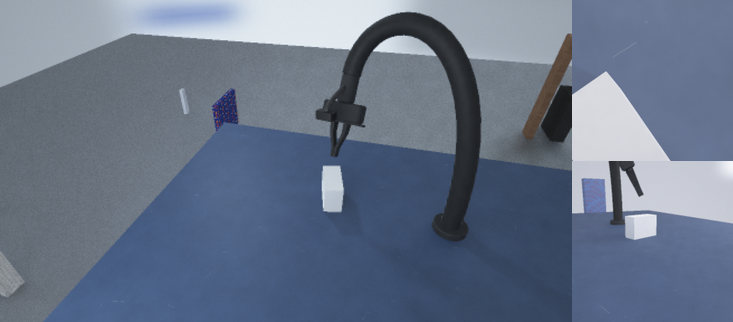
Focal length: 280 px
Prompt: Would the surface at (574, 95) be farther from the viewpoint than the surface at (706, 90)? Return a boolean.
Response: false

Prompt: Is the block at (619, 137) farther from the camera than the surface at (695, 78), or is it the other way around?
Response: the surface at (695, 78)

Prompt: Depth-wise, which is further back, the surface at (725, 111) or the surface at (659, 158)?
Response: the surface at (725, 111)

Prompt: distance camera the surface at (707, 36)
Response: 28.7 centimeters

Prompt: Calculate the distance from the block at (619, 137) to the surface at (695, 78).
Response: 11.7 centimeters

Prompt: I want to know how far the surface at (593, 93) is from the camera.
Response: 19.5 centimeters

